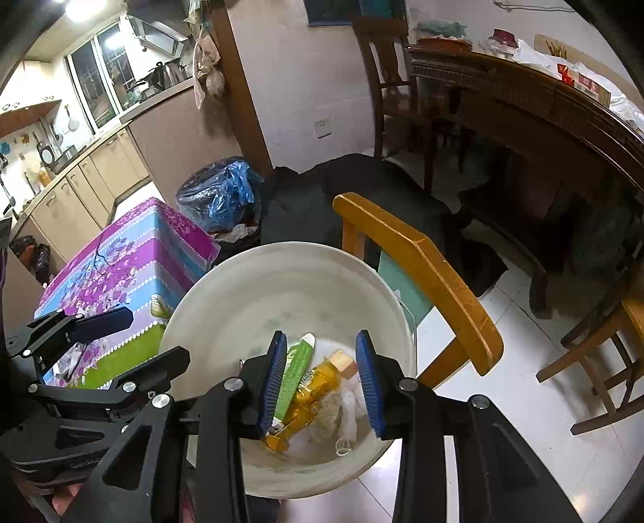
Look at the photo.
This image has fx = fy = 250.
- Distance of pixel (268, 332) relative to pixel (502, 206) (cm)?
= 92.5
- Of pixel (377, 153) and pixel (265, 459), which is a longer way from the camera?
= pixel (377, 153)
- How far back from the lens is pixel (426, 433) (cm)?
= 5.3
